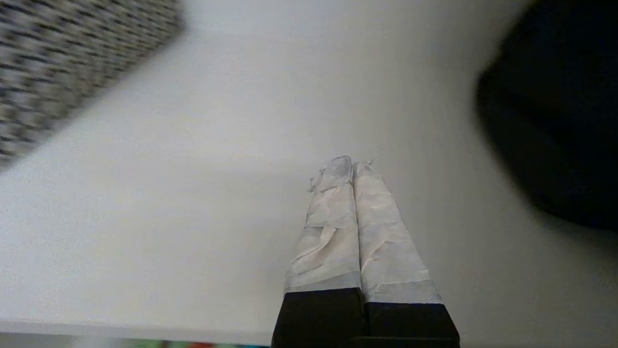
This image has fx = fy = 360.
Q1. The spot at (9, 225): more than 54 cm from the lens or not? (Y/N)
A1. N

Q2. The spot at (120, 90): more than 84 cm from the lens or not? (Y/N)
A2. N

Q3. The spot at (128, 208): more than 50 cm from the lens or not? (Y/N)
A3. N

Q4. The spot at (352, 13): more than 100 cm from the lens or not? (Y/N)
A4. N

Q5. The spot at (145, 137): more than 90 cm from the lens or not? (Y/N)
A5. N

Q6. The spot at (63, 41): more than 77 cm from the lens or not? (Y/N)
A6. N

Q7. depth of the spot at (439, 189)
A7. approximately 38.3 cm

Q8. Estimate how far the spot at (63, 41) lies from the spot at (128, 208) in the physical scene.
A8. approximately 15.8 cm

